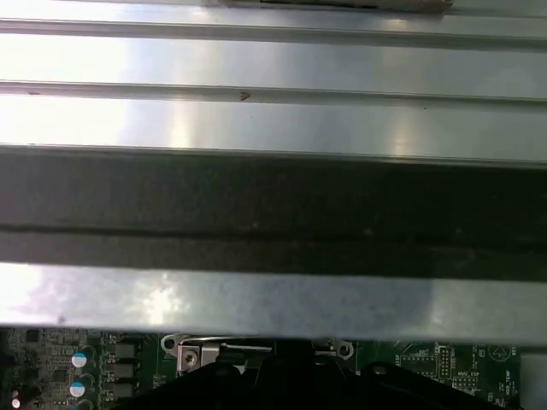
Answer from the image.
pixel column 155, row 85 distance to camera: 21.6 cm
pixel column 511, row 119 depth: 21.6 cm
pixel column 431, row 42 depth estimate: 22.0 cm
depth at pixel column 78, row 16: 21.6 cm
